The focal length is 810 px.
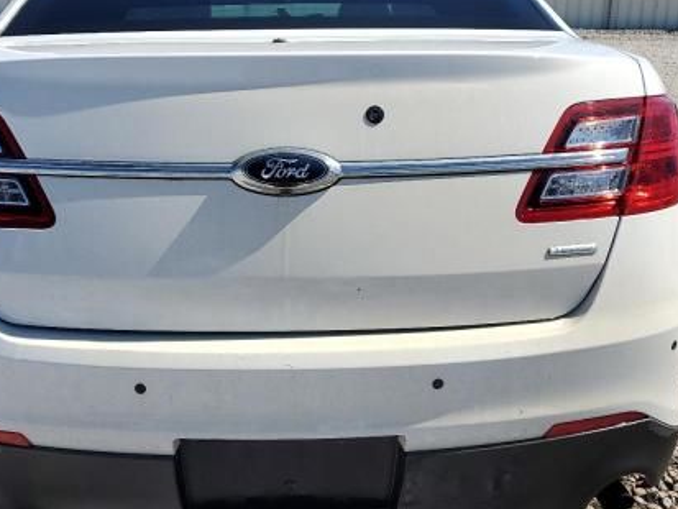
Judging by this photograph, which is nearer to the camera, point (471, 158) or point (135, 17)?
point (471, 158)

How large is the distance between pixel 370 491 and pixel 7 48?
1151mm

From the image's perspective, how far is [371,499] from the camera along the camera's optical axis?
1.56 metres

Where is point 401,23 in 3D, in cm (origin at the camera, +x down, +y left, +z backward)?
(-56, -15, -195)

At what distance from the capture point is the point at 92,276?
4.74 ft

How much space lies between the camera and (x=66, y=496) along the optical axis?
5.02 ft

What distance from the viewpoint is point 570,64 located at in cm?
153

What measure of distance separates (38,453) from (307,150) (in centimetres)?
76

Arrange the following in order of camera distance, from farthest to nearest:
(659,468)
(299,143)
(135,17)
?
1. (135,17)
2. (659,468)
3. (299,143)

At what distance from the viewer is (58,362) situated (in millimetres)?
1441

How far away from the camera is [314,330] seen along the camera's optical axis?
150 centimetres

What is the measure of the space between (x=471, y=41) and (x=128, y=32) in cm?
78

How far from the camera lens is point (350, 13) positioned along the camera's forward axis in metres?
2.15

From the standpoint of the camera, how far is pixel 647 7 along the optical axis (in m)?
26.1

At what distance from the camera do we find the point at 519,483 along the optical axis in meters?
1.59

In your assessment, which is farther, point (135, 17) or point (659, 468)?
point (135, 17)

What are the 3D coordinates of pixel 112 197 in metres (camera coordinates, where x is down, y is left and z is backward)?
(-0.10, 0.40, -1.42)

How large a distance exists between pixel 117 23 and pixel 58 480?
1098 mm

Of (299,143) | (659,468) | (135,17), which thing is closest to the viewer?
(299,143)

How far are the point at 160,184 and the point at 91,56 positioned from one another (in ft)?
0.90

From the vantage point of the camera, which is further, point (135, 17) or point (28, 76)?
point (135, 17)

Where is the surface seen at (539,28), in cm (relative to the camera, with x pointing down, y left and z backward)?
(-57, -51, -207)

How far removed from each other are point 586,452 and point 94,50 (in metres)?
1.23
